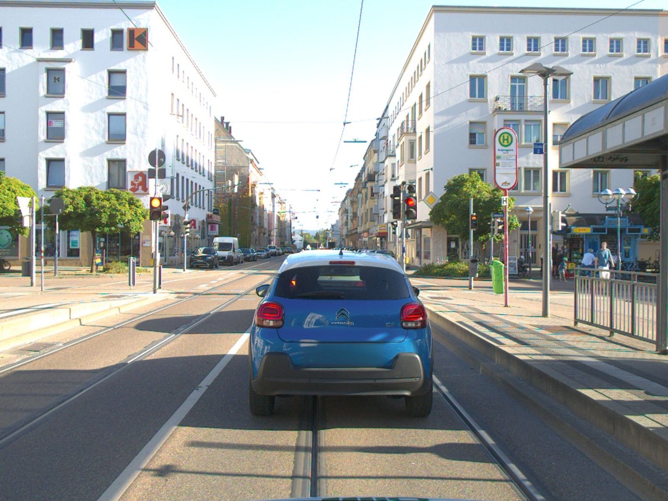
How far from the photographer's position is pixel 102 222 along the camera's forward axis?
38.3 meters

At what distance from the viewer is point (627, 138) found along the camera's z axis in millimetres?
6665

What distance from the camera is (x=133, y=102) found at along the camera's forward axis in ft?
157

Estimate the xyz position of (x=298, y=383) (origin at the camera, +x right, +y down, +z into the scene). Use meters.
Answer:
(-0.31, 1.09, 5.79)

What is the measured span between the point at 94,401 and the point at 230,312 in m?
9.37

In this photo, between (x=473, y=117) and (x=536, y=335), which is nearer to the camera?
(x=536, y=335)

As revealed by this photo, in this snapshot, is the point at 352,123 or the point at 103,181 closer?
the point at 352,123

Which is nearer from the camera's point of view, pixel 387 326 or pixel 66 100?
pixel 387 326

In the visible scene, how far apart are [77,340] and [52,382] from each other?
3.65 metres

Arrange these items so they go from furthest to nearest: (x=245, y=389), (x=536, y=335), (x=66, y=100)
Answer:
(x=66, y=100) → (x=536, y=335) → (x=245, y=389)

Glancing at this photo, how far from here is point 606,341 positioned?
9.21 m

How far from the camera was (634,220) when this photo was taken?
3943 centimetres

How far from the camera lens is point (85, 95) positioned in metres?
47.8

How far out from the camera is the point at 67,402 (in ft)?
22.5

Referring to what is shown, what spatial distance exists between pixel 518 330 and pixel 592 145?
11.3 ft

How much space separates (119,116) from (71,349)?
40.7 m

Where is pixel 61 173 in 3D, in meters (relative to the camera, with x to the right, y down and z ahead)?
(-19.54, -5.30, 48.45)

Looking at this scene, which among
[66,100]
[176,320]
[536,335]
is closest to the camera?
[536,335]

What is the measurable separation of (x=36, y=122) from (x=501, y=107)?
1298 inches

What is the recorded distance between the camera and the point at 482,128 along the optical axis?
48607 mm

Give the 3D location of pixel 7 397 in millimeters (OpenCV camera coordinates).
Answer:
(-3352, 1441, 6967)

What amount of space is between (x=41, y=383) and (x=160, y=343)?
11.2 feet

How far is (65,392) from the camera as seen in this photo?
24.0 feet
